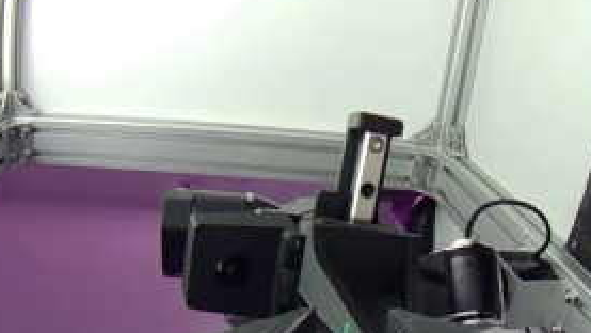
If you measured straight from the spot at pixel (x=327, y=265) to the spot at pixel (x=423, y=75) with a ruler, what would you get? 65.9 cm.
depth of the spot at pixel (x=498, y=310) 41.2 cm.
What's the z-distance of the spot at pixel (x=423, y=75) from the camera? 77.8 cm.
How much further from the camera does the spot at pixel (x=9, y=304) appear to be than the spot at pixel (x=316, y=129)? 95.6 cm.
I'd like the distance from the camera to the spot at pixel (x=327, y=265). 17.9 cm.
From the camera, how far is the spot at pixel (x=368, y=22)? 74.5 cm.
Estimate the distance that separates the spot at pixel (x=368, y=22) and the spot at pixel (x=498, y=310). 50.0 cm.
